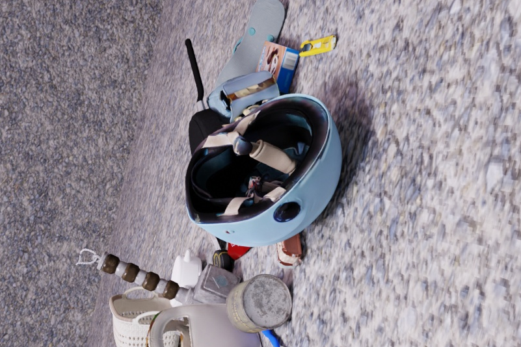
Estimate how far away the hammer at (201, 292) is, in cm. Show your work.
Edge pixels: (76, 262), (236, 283)
Actual size parallel to the image plane ≈ 33.0 cm
Size in the image = √((236 − 76)² + (283 − 262)²) = 161 px
Focal length ≈ 600 px
Distance from the camera = focal length × actual size / size in the image = 600 × 33.0 / 161 = 123.0 cm
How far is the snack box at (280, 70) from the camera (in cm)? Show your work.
Edge pixels: (293, 48), (280, 94)
Actual size parallel to the image plane ≈ 9.9 cm
Size in the image = √((293 − 280)² + (94 − 48)²) = 48 px
Distance from the camera = focal length × actual size / size in the image = 600 × 9.9 / 48 = 123.8 cm
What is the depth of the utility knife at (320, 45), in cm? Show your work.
Edge pixels: (300, 50), (336, 42)
Actual size parallel to the image plane ≈ 6.7 cm
Size in the image = √((336 − 300)² + (50 − 42)²) = 37 px
Distance from the camera = focal length × actual size / size in the image = 600 × 6.7 / 37 = 108.6 cm
